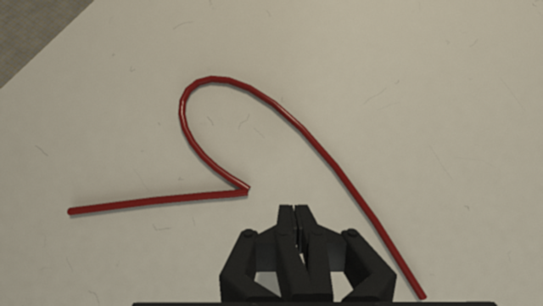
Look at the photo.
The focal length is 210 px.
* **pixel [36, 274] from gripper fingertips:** 18.8cm.
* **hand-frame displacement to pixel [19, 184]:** 20.9cm to the left, 0.1cm up, 4.4cm forward.
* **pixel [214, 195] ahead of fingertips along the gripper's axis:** 3.8cm.
